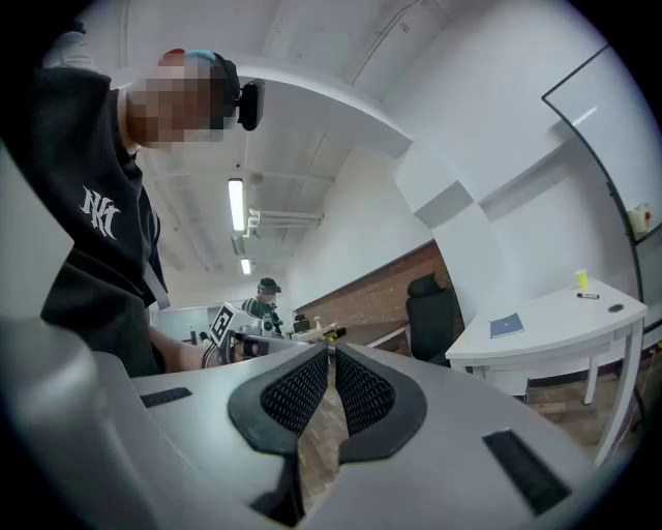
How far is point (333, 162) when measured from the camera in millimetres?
2042

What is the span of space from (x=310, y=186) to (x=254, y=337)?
2639 mm

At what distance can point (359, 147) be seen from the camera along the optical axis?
68.95 inches

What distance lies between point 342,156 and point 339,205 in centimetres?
72.4

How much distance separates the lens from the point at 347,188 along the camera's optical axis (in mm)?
2096

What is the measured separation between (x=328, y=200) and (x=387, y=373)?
9.061 feet

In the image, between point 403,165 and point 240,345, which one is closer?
point 240,345

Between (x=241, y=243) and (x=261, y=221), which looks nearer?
(x=261, y=221)

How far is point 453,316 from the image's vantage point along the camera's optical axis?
2.900 feet

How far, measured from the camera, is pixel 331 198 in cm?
247.6

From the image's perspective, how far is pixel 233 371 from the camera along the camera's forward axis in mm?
63

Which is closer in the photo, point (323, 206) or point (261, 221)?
point (261, 221)

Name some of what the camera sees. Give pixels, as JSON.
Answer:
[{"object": "pen", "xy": [589, 296]}, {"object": "desk", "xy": [549, 335]}, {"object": "notebook", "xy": [505, 326]}]

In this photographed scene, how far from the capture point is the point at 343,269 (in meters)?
2.370

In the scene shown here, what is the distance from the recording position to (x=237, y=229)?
2.451m

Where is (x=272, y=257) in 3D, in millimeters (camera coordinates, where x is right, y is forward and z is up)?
(-1765, 4408, 306)

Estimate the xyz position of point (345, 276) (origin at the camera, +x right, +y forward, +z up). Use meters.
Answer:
(0.199, 2.341, -0.139)

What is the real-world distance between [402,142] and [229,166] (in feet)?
7.502
